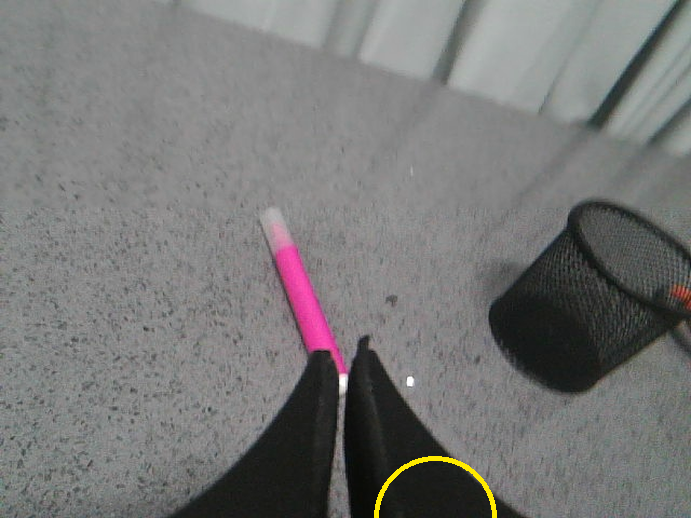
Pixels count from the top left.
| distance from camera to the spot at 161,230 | 316 mm |
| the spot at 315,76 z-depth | 514 mm |
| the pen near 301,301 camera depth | 299 mm |
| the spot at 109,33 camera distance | 440 mm |
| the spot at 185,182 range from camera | 349 mm |
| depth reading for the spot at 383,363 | 306 mm |
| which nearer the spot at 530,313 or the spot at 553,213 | the spot at 530,313 |
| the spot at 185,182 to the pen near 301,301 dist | 119 mm |
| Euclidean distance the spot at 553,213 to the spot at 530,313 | 197 mm |
